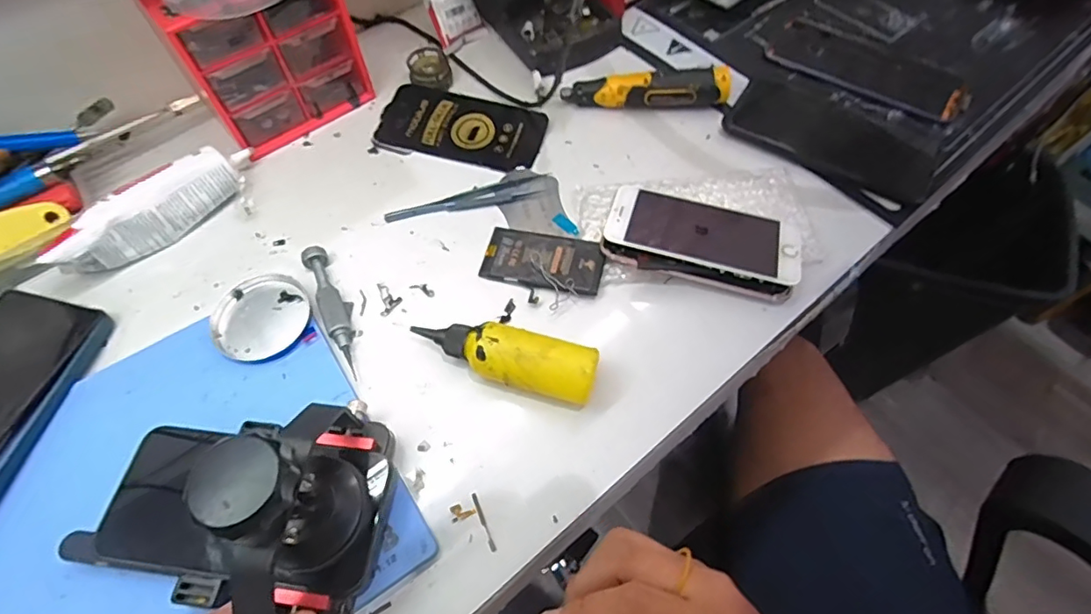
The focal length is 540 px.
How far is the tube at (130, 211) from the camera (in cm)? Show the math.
Edges: (37, 264), (250, 152)
Actual size parallel to the image plane ~ 18.0 cm
Size in pixels = sqrt((250 - 37)**2 + (264 - 152)**2) = 241 px
Distance from the camera = focal length * actual size / size in pixels = 540 * 18.0 / 241 = 40.3 cm
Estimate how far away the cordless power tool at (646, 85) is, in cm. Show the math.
Edges: (561, 99), (732, 85)
Actual size parallel to the image plane ~ 14.9 cm
Size in pixels = sqrt((732 - 561)**2 + (99 - 85)**2) = 172 px
Distance from the camera = focal length * actual size / size in pixels = 540 * 14.9 / 172 = 46.8 cm
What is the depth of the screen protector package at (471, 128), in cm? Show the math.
Edges: (381, 114), (540, 148)
Actual size parallel to the image plane ~ 14.2 cm
Size in pixels = sqrt((540 - 381)**2 + (148 - 114)**2) = 163 px
Distance from the camera = focal length * actual size / size in pixels = 540 * 14.2 / 163 = 47.0 cm
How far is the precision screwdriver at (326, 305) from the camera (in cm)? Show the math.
Edges: (301, 252), (357, 378)
Actual size parallel to the image plane ~ 9.6 cm
Size in pixels = sqrt((357 - 301)**2 + (378 - 252)**2) = 138 px
Distance from the camera = focal length * actual size / size in pixels = 540 * 9.6 / 138 = 37.6 cm
